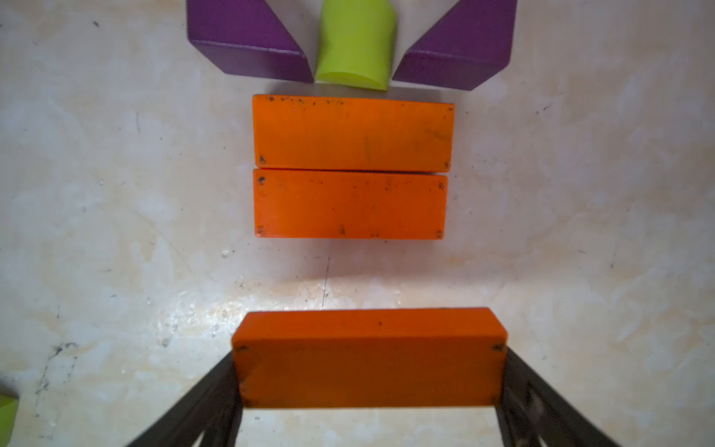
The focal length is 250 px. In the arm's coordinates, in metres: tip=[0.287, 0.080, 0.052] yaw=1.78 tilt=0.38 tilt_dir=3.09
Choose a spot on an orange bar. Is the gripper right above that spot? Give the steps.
Orange bar: at (369, 360)
Going straight down, the gripper lands at: (359, 364)
Error right in the picture ~ 0.002 m
Error up in the picture ~ 0.009 m
Picture right, in the arm's axes = (cos(yaw), sin(yaw)) = (cos(1.78), sin(1.78)) = (-0.208, 0.978)
Picture up, in the arm's axes = (-sin(yaw), cos(yaw)) = (-0.978, -0.208)
Move = error right * picture right + error up * picture up = 0.002 * (-0.208, 0.978) + 0.009 * (-0.978, -0.208) = (-0.009, 0.000) m
New position = tip + move = (0.287, 0.080) + (-0.009, 0.000) = (0.278, 0.080) m
Distance to move = sqrt((-0.009)**2 + 0.000**2) = 0.009 m
Lined up (within 0.02 m)? 0.009 < 0.02, so yes
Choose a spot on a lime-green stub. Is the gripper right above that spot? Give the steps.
Lime-green stub: at (354, 43)
Going straight down, the gripper lands at: (359, 364)
Error right in the picture ~ -0.001 m
Error up in the picture ~ 0.121 m
Picture right, in the arm's axes = (cos(yaw), sin(yaw)) = (cos(1.78), sin(1.78)) = (-0.208, 0.978)
Picture up, in the arm's axes = (-sin(yaw), cos(yaw)) = (-0.978, -0.208)
Move = error right * picture right + error up * picture up = -0.001 * (-0.208, 0.978) + 0.121 * (-0.978, -0.208) = (-0.118, -0.026) m
New position = tip + move = (0.287, 0.080) + (-0.118, -0.026) = (0.169, 0.054) m
Distance to move = sqrt((-0.118)**2 + (-0.026)**2) = 0.121 m
Lined up (within 0.02 m)? 0.121 >= 0.02, so no
